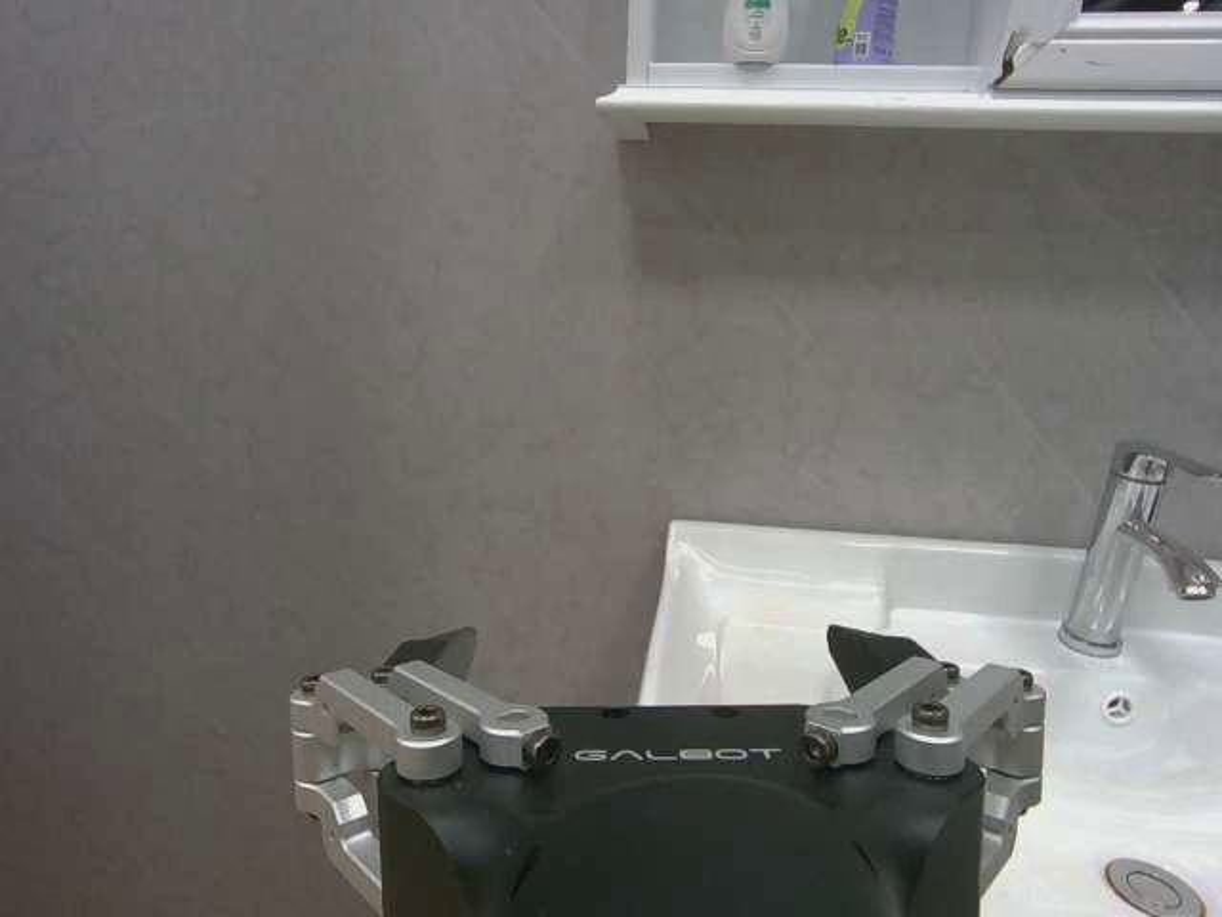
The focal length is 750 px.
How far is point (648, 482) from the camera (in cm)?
76.7
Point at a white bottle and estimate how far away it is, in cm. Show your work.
Pixel: (757, 29)
Edges: (724, 32), (787, 32)
Apparent span = 787 - 724 = 63 px
Actual span: about 4.8 cm
Depth = focal length * actual span / apparent span = 750 * 4.8 / 63 = 57.1 cm
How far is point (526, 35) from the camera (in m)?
0.664
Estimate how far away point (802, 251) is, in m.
0.686
